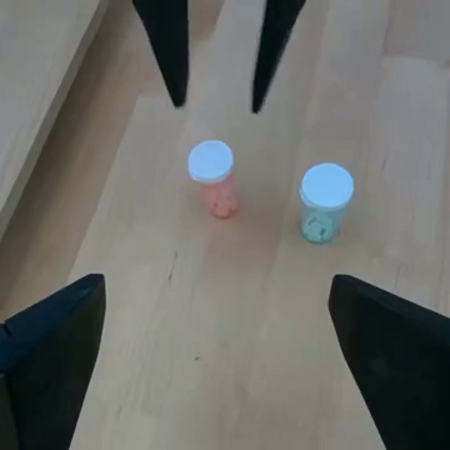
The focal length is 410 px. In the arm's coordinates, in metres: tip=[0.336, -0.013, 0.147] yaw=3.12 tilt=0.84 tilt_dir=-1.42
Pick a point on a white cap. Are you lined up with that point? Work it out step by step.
White cap: at (210, 160)
Where the gripper would land, going straight down: (243, 375)
Offset right in the image ≈ -0.008 m
Offset up in the image ≈ 0.111 m
Image right, in the arm's axes = (cos(yaw), sin(yaw)) = (cos(3.12), sin(3.12)) = (-1.000, 0.022)
Image up, in the arm's axes = (-sin(yaw), cos(yaw)) = (-0.022, -1.000)
Move = offset right × image right + offset up × image up = -0.008 × (-1.000, 0.022) + 0.111 × (-0.022, -1.000) = (0.006, -0.111) m
New position = tip + move = (0.336, -0.013) + (0.006, -0.111) = (0.342, -0.124) m
Distance to move = √(0.006² + (-0.111)²) = 0.111 m
Lined up (within 0.02 m)? 0.111 ≥ 0.02, so no
